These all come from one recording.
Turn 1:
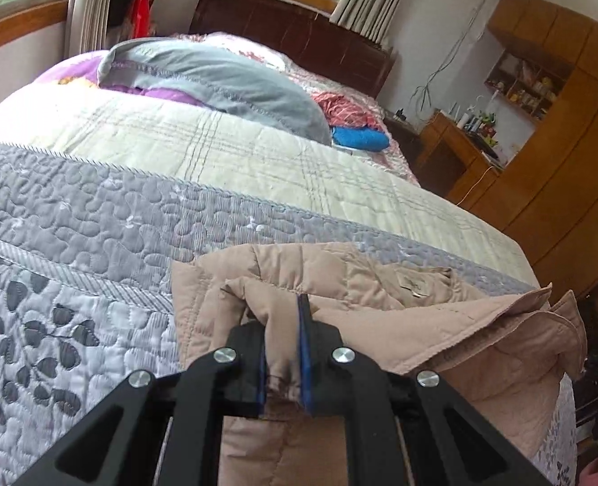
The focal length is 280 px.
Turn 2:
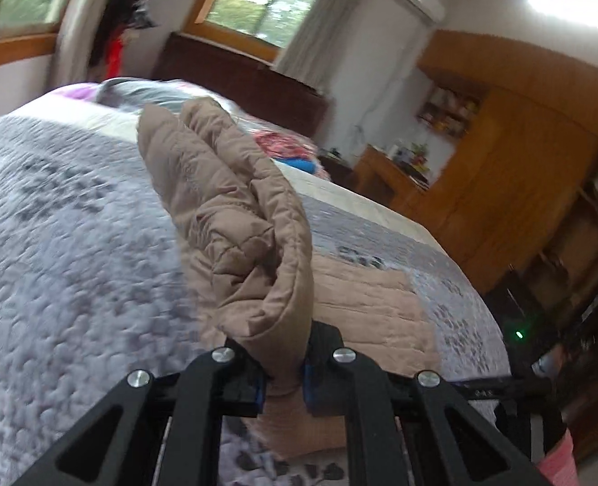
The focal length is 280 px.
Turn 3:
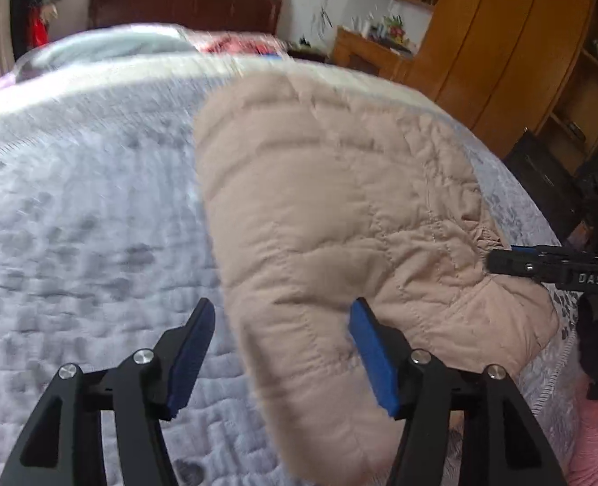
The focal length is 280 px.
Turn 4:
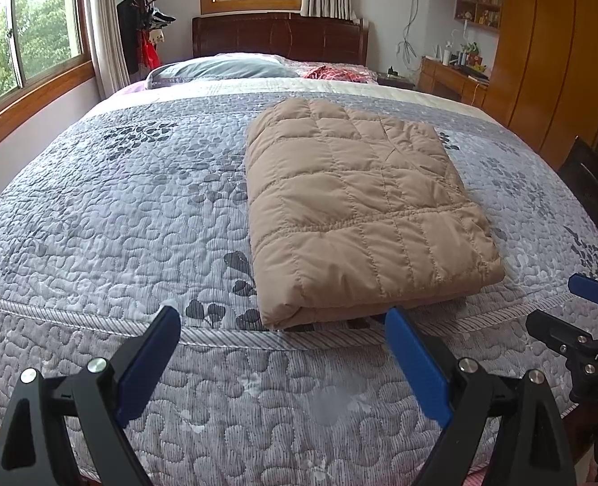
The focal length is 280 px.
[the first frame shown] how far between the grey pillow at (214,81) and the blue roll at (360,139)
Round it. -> roughly 0.93 metres
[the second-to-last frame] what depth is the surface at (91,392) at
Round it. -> Maybe 0.05 metres.
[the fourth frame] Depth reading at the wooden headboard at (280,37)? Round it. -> The camera is 2.18 metres from the wooden headboard at (280,37).
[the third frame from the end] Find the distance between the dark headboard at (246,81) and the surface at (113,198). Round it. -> Around 2.50 metres.
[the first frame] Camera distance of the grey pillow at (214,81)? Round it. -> It's 0.58 metres away.
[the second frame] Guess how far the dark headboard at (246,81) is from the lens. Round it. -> The depth is 2.31 metres.
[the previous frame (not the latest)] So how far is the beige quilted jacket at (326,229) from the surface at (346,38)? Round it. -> approx 3.03 metres
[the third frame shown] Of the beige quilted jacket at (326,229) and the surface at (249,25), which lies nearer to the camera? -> That would be the beige quilted jacket at (326,229).
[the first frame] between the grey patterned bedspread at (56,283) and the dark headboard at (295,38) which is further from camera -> I think the dark headboard.
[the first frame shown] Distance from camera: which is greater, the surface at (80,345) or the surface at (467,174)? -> The surface at (467,174) is further.
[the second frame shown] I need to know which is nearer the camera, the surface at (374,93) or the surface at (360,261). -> That would be the surface at (360,261).
